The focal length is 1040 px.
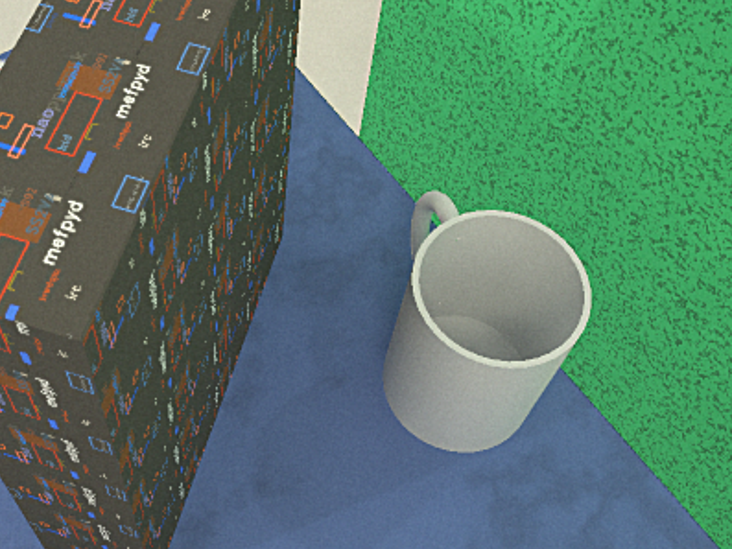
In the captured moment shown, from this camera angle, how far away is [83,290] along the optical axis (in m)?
0.262

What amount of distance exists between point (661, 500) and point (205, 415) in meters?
0.235

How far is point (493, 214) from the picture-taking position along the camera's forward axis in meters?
0.490

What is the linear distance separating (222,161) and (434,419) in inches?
8.20

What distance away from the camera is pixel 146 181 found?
0.280 meters

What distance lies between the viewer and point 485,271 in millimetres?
535

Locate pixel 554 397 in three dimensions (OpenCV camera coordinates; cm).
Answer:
(9.9, 6.5, 56.7)

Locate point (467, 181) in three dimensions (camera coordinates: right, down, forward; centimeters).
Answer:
(9.0, -8.4, 94.0)

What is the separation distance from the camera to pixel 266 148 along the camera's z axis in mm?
450

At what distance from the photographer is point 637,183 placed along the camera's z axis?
750mm

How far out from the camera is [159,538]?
46.7 cm

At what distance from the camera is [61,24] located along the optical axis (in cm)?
30.3

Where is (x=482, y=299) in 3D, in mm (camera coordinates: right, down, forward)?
(61, 13, 560)

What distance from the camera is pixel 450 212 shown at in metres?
0.504
